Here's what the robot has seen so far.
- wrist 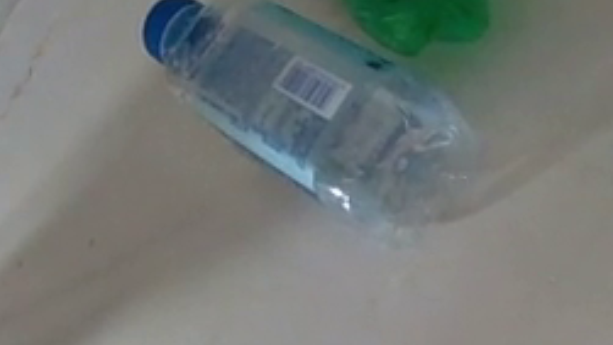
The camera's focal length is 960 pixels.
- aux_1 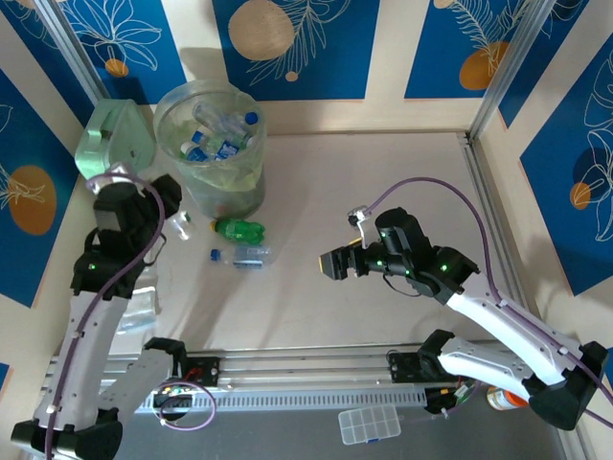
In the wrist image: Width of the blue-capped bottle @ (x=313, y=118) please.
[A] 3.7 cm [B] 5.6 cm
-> B
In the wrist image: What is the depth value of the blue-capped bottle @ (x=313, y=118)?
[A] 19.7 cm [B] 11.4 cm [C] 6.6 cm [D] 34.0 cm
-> D
